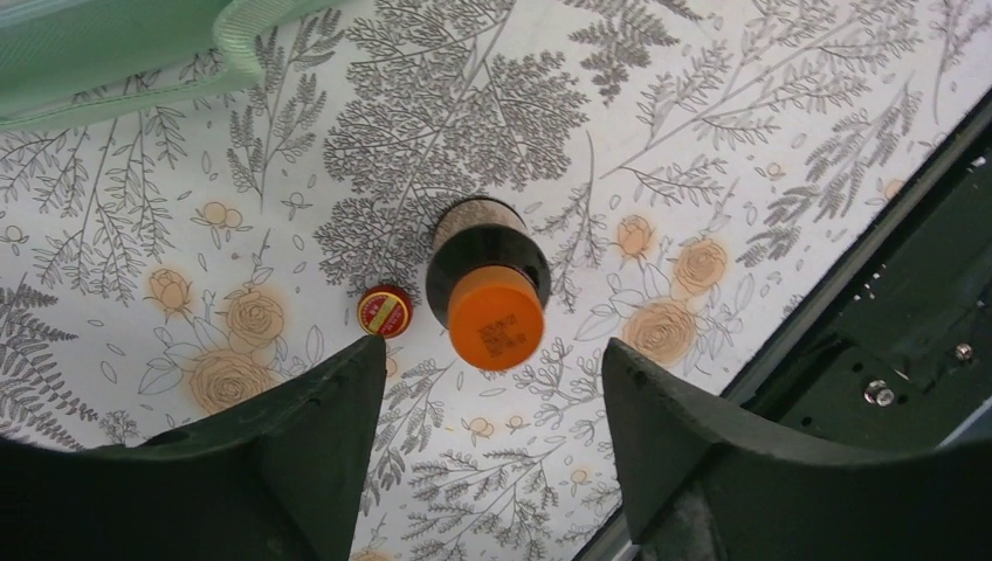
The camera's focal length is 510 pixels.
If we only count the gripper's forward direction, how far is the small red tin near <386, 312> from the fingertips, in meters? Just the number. 0.061
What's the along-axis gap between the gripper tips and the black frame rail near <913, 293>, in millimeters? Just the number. 88
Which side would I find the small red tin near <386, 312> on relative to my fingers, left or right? left
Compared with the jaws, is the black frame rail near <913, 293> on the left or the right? right
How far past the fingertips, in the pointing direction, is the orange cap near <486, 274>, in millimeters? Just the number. 17
